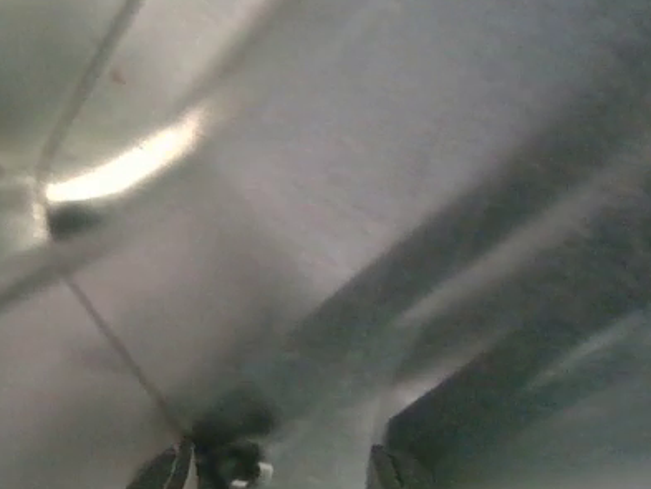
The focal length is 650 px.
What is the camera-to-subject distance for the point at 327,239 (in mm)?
88

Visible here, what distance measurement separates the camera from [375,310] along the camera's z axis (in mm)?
89

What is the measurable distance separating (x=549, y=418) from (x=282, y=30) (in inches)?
2.25

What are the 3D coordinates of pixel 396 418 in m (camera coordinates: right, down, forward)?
(0.010, 0.025, 0.094)

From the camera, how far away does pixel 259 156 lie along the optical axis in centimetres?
8.8

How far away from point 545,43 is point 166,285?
0.233 feet

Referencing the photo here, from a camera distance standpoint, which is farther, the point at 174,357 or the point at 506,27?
the point at 174,357

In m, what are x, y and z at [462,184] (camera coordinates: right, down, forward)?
(0.015, -0.007, 0.075)

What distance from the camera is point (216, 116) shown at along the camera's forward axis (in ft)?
0.293

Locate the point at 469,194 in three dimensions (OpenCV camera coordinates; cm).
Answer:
(1.6, -0.6, 7.5)

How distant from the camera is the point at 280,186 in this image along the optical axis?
0.290 ft

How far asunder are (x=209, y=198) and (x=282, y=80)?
23 mm

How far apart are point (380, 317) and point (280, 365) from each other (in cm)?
2.2

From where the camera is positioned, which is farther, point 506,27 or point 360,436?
point 360,436

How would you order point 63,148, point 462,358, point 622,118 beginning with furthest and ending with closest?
1. point 63,148
2. point 462,358
3. point 622,118

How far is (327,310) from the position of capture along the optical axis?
9.3 cm

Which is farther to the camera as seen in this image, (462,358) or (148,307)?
(148,307)

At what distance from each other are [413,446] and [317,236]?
3.4 cm

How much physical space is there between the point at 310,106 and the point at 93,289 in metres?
0.063

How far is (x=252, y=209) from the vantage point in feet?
0.304

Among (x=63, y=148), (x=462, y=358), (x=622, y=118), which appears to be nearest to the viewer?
(x=622, y=118)

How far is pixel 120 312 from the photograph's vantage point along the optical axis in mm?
119

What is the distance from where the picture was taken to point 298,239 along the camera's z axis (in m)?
0.091
